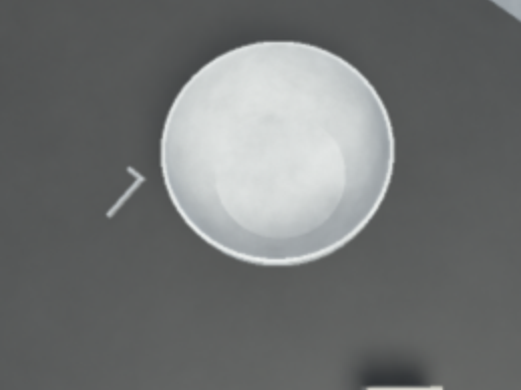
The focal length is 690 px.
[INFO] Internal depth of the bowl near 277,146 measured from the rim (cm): 7.2 cm
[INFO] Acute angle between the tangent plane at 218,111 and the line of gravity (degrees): 31°
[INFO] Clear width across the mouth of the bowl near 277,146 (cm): 15.8 cm
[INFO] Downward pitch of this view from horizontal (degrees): 76°
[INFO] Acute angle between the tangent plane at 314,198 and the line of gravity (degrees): 90°
